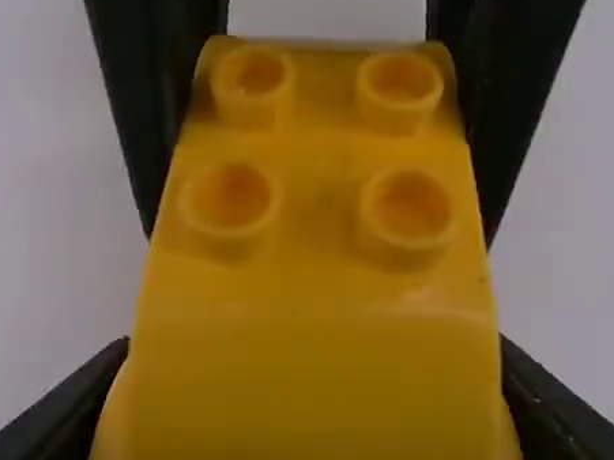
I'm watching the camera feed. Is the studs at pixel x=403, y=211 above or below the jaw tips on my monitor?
above
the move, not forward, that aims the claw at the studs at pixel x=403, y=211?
right by 10 millimeters, up by 44 millimeters
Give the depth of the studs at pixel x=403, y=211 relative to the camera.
roughly 56 millimeters
